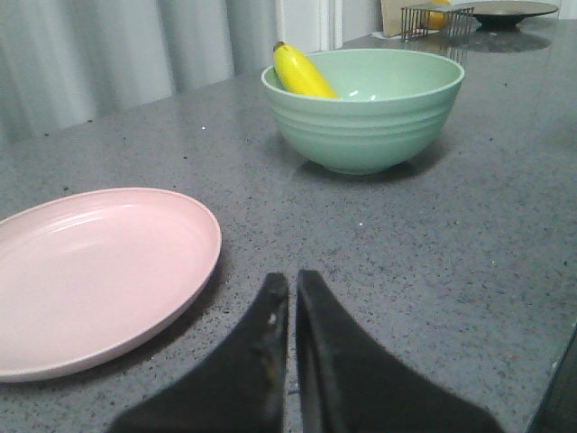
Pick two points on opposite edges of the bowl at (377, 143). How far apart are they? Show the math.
Actual size ≈ 15.9 cm
Opposite edges: (272, 111), (449, 111)
Size in pixels = 449 − 272 = 177 px
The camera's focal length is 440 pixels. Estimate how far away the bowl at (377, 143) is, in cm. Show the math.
Depth = focal length × actual size / size in pixels = 440 × 15.9 / 177 = 39.5 cm
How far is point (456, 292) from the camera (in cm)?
30.1
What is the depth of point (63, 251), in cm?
35.7
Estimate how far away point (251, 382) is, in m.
0.06
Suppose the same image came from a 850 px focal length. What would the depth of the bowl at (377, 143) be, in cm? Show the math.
Depth = focal length × actual size / size in pixels = 850 × 15.9 / 177 = 76.4 cm
